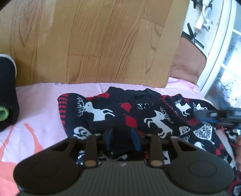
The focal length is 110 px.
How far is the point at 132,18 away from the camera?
251mm

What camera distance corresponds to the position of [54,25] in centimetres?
18.6

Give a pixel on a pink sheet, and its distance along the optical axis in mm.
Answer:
(37, 105), 182 mm

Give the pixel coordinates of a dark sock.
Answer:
[7,96]

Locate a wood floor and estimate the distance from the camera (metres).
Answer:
(90, 37), 0.249 metres

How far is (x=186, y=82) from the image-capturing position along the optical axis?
49.8 centimetres

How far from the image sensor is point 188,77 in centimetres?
50.8

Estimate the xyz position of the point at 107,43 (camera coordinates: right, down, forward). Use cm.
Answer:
(-4.2, -16.8, 27.9)

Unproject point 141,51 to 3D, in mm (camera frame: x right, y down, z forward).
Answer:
(60, -172, 332)

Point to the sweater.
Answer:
[135, 114]

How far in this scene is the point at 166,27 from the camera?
300 millimetres

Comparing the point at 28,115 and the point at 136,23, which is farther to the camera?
the point at 136,23

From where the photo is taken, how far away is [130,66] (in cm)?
35.3

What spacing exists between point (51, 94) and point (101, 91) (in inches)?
5.14

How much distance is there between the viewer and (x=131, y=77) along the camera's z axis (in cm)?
37.9

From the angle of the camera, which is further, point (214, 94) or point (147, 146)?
point (214, 94)

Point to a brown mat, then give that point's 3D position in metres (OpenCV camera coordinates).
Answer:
[188, 60], at (0.308, -0.207, 0.435)

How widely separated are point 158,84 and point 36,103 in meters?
0.417

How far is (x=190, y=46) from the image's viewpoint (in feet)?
1.280

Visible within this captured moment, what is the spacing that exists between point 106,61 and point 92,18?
13.4 centimetres

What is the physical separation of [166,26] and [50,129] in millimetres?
435

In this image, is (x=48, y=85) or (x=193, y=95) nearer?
(x=48, y=85)
